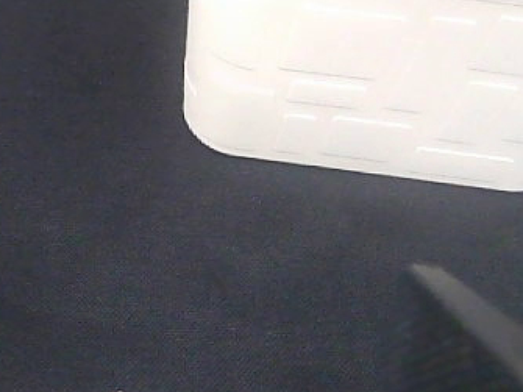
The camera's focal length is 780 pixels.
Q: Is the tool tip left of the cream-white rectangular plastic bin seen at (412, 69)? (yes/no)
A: yes
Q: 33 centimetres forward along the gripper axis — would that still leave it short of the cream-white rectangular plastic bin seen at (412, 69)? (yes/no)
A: no
